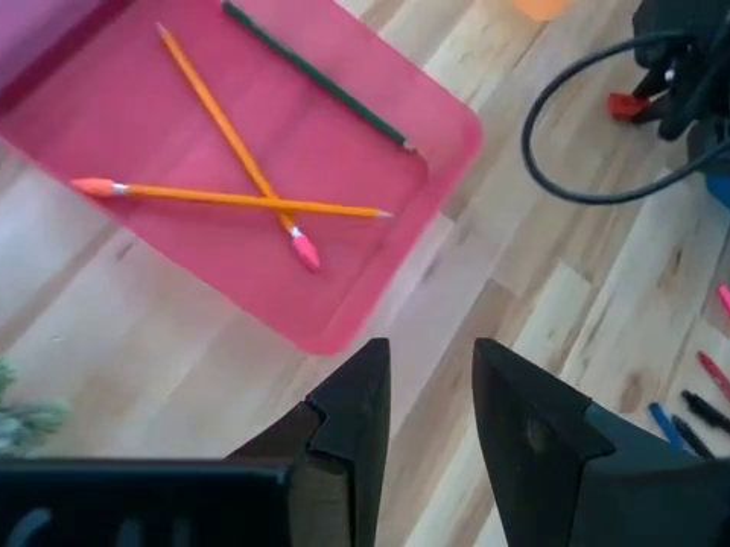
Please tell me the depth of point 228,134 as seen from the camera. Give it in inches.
~13.4 in.
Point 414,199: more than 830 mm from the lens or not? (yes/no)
No.
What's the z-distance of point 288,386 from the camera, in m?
~0.324 m.
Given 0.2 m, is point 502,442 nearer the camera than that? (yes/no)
Yes.
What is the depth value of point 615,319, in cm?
~39.1 cm.
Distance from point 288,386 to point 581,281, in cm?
~24.5 cm.
